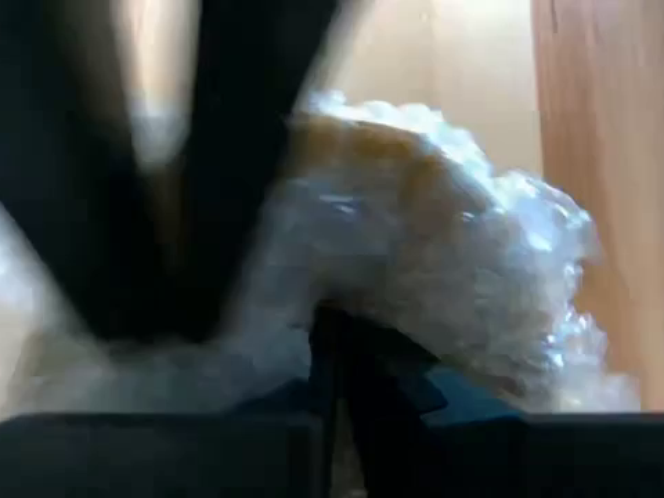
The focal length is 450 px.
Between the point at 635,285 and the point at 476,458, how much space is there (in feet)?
0.554

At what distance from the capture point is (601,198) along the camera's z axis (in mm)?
181

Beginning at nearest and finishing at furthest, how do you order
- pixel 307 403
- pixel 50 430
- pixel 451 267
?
pixel 50 430
pixel 307 403
pixel 451 267

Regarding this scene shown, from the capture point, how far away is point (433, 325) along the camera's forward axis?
8.5 cm

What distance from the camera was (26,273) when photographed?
0.506 feet

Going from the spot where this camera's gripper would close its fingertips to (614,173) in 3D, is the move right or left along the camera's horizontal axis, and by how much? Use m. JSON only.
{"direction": "right", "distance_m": 0.108}

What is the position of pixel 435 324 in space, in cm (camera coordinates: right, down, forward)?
(1.9, 1.4, 8.5)

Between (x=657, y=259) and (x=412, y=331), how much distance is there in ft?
0.478

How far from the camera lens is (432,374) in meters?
0.070

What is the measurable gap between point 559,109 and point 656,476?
17.6 centimetres

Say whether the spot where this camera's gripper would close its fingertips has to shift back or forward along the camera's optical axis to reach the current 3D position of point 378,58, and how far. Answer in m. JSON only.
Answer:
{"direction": "forward", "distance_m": 0.070}

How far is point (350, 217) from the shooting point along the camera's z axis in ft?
0.260

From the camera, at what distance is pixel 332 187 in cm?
7.7

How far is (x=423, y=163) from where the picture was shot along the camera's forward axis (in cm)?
7.5

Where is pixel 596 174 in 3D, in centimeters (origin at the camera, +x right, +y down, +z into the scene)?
(10.5, -2.9, 18.2)

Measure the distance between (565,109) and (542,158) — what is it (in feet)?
0.077

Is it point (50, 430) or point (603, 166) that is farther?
point (603, 166)

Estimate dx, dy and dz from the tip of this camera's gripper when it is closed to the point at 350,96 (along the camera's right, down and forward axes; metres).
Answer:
(0.002, -0.079, 0.066)

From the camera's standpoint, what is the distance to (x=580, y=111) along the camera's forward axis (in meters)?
0.185

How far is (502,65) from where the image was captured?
184 mm

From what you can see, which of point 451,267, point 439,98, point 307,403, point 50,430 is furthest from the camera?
point 439,98

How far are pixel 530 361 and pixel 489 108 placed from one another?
0.126 meters

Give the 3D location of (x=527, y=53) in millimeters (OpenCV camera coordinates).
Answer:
(80, -80, 186)

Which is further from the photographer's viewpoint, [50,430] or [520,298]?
[520,298]

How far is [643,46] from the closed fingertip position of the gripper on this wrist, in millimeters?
183

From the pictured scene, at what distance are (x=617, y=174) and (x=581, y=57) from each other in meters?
0.051

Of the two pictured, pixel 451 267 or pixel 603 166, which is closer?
pixel 451 267
